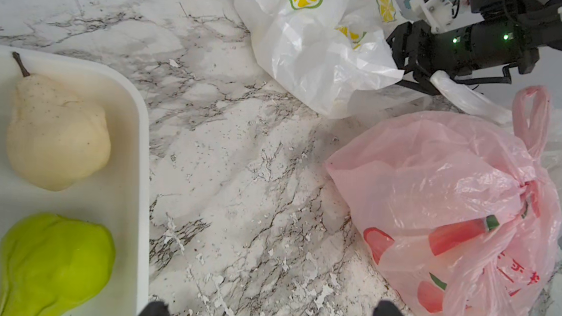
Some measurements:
Turning the photo 90 degrees so its right edge becomes the bottom, would the green pear at pixel <51, 270> be above or below the gripper?
above

Pulling the green pear at pixel <51, 270> toward the side edge of the photo it's farthest from: right or left?
right

Hit the cream pear at pixel <56, 135> sideways toward the farthest side edge of the frame. Which way is that, right or left?
right

